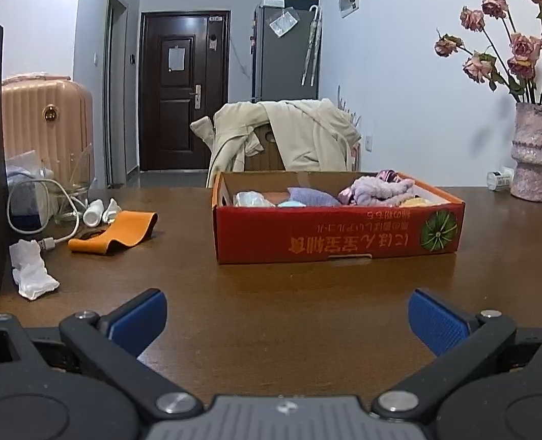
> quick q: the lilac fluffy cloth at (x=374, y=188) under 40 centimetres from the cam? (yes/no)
no
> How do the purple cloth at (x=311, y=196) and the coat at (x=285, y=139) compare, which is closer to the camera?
the purple cloth
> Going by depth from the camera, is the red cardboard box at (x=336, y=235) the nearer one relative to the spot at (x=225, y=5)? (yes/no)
yes
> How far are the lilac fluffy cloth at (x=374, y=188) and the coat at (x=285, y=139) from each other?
82.6 centimetres
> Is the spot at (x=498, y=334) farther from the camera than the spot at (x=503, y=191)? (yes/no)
no
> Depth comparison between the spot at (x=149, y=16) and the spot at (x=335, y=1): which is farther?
the spot at (x=149, y=16)
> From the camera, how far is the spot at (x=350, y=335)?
31.1 centimetres
